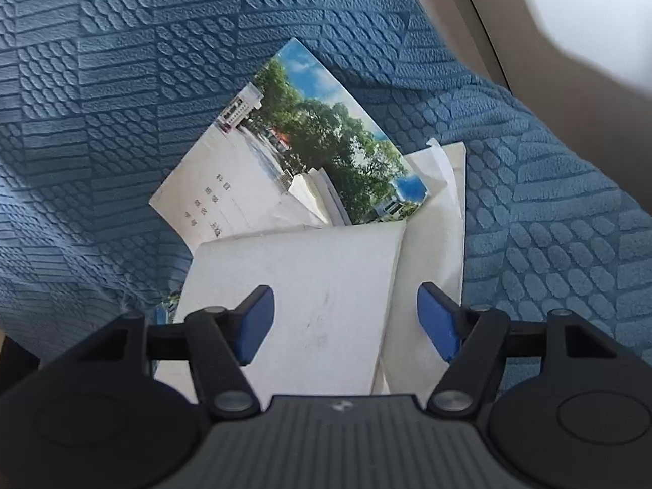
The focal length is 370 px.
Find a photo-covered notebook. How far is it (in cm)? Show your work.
Location: (292, 155)
Edge pixels: (236, 235), (365, 113)
Span in the image = √((365 − 236)² + (235 − 113)²) = 178 px
Physical span ≈ 12.5 cm
Depth = focal length × physical span / span in the image = 370 × 12.5 / 178 = 26.0 cm
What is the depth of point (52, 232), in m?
0.250
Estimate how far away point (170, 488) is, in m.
0.034
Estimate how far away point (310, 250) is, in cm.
20.1
